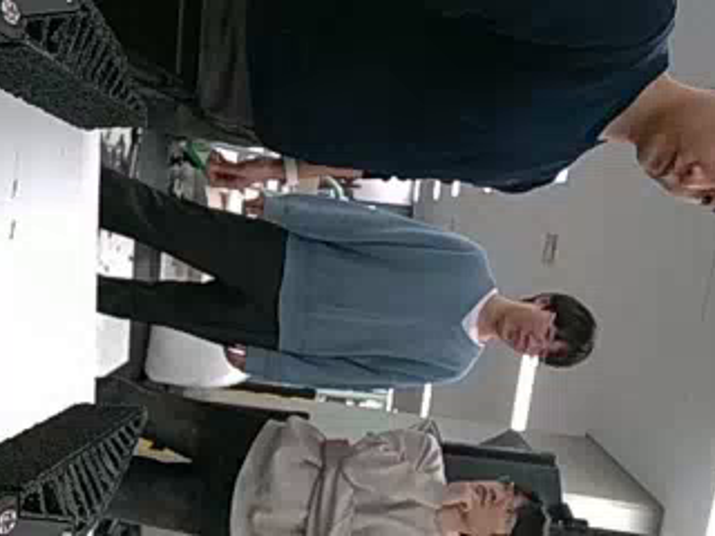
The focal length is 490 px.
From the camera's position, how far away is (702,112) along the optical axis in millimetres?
640

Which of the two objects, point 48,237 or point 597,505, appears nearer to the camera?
point 48,237

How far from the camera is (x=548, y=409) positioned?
153.06 inches

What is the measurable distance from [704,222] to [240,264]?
232.3cm

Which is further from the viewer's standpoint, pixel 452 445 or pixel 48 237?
pixel 452 445

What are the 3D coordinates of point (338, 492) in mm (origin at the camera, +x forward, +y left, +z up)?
(1290, 52, -600)

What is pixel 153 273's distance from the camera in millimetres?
2483

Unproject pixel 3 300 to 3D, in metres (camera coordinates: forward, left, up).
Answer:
(0.408, 0.314, -0.029)

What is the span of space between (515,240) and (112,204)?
4.608 metres

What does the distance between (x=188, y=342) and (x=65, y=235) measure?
6.790 feet

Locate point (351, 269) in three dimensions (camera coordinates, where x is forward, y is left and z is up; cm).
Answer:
(139.6, 1.8, -0.3)

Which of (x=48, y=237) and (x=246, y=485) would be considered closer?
(x=48, y=237)

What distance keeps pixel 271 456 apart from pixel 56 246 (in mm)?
1006

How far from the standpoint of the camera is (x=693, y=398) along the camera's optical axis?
239.1 centimetres

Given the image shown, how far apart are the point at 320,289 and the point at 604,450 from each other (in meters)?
2.563

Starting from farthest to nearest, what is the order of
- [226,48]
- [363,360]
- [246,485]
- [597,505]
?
[597,505], [363,360], [246,485], [226,48]

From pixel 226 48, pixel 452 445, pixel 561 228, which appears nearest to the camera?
pixel 226 48

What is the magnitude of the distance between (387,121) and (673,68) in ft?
9.889

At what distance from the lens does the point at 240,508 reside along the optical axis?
4.141 feet

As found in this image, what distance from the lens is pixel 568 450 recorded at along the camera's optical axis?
9.894 feet

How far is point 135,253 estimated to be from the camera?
224.0 cm

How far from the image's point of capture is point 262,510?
125.3cm

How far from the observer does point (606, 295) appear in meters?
3.294
